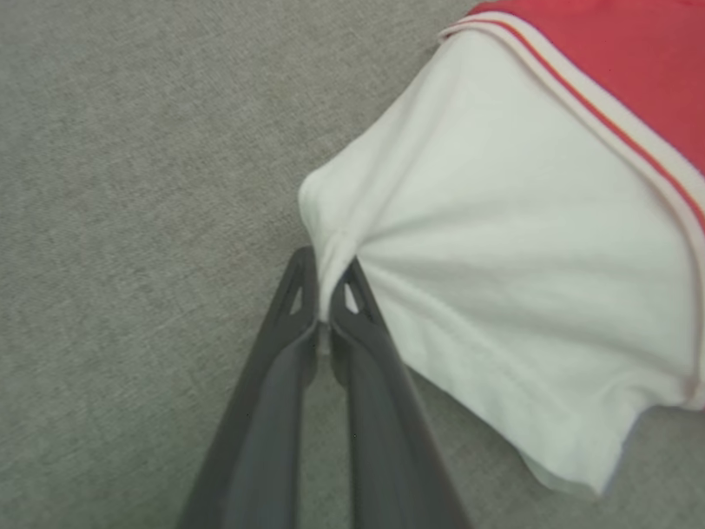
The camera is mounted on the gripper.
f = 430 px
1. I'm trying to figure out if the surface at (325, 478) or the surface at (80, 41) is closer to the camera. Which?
the surface at (325, 478)
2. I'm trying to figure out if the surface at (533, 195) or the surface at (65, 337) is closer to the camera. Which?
the surface at (65, 337)
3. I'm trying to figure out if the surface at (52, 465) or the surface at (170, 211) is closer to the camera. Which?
the surface at (52, 465)
